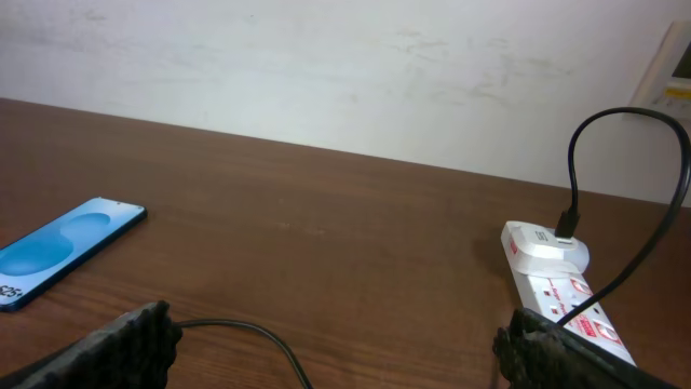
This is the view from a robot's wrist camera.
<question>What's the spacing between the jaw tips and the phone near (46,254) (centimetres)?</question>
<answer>36.3</answer>
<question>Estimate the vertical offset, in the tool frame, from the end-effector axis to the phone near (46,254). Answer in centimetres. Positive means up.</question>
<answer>-11.7</answer>
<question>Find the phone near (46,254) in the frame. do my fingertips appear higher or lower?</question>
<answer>lower</answer>
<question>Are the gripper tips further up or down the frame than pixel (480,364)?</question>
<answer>up</answer>
